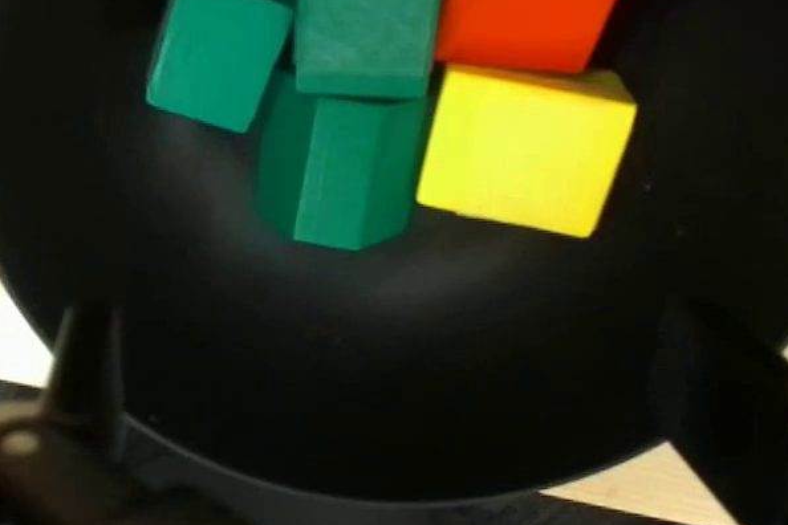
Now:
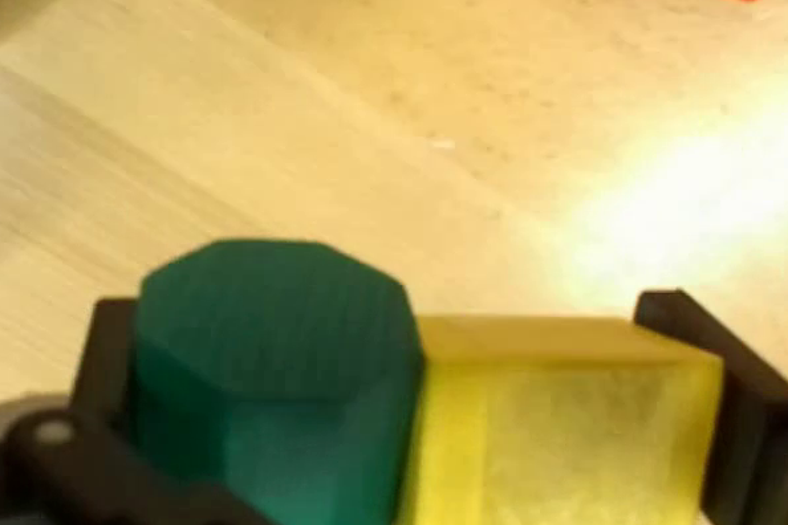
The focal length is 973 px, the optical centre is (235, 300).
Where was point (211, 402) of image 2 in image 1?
moved
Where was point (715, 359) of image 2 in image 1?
moved
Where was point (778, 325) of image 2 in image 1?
out of view
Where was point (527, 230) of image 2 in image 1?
out of view
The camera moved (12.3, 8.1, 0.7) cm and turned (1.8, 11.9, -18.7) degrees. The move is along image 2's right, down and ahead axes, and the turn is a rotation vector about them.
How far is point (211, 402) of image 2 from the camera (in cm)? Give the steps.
Same point in image 1: it moved, so can't triangulate
Depth: about 12.6 cm
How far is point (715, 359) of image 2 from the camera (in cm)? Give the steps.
Same point in image 1: it moved, so can't triangulate
Depth: about 13.5 cm
